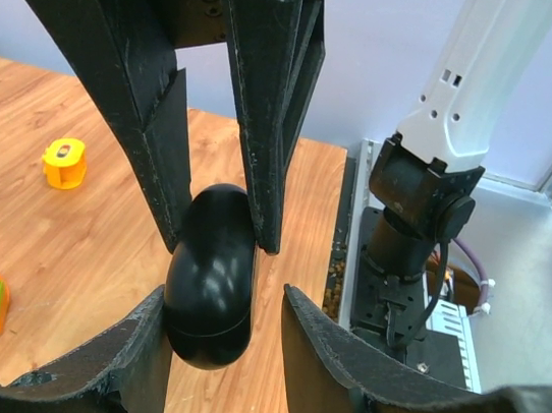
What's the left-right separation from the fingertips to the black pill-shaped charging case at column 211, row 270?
Left: 0.4 centimetres
